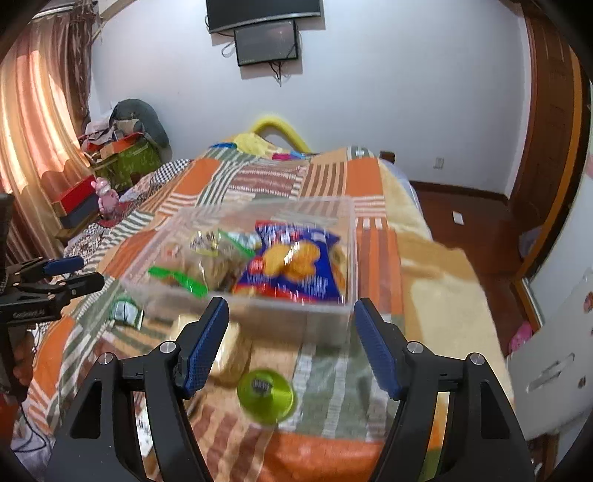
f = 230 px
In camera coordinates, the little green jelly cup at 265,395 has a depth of 140 mm.
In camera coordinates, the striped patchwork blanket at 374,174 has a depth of 554 mm.
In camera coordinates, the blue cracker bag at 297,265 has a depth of 170 mm.
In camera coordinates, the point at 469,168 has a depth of 1334 mm.
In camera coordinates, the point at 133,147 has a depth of 1293 mm.
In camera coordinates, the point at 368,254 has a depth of 272 mm.
